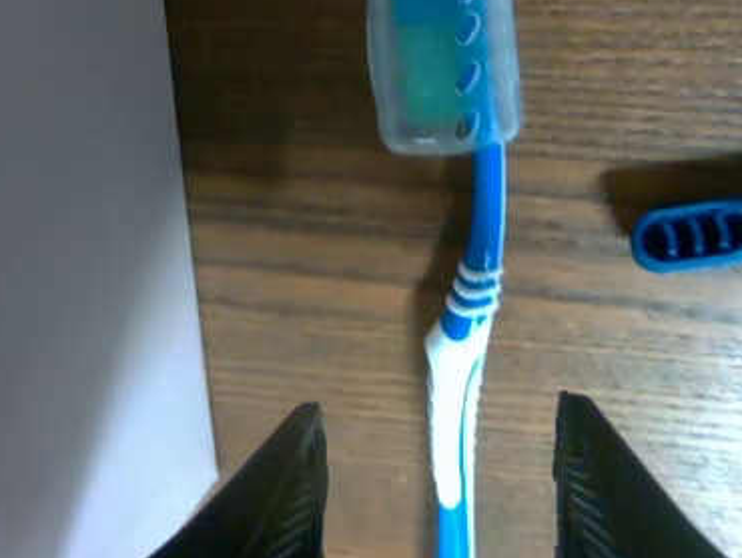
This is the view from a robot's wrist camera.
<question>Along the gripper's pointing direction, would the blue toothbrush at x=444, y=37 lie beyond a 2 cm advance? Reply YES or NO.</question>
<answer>YES.</answer>
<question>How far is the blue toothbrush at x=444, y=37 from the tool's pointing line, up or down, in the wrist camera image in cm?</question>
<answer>5.0 up</answer>
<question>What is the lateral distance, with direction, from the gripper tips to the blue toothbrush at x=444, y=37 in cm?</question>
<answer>0.4 right</answer>
